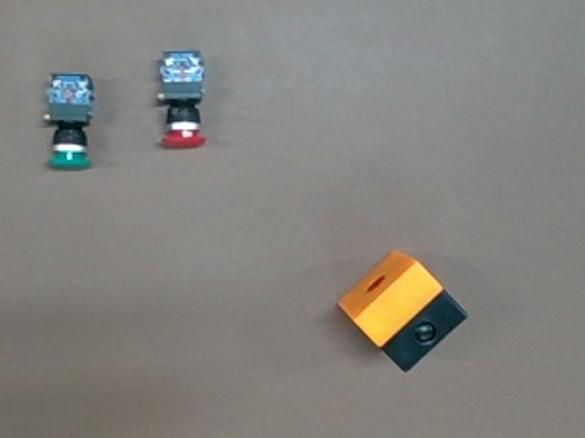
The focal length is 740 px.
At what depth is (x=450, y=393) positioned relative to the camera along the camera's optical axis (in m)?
0.708

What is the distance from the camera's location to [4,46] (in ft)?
2.072

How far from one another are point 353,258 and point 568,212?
0.652ft

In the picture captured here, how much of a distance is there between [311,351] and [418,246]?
0.137 m

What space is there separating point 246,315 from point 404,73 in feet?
0.843

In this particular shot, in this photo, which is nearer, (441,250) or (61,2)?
(61,2)

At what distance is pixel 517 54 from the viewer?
2.249 ft

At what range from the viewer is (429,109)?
68.1 cm

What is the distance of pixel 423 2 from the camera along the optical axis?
67.2cm

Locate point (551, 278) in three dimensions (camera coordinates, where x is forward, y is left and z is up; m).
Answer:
(0.709, -0.236, -0.057)

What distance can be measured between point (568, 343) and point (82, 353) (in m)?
0.454

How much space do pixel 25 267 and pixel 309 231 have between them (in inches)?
10.29

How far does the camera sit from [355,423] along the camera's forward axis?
0.700 m

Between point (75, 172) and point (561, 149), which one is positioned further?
point (561, 149)

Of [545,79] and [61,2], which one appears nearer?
[61,2]

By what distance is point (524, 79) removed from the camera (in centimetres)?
68.8

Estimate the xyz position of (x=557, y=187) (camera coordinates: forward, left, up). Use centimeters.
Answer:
(70.1, -23.6, 2.7)

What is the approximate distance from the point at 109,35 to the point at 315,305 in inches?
11.96

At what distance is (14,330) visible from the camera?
0.653 metres

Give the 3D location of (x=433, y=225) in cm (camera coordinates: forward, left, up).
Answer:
(69.1, -12.6, -0.7)

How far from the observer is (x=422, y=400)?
0.706m
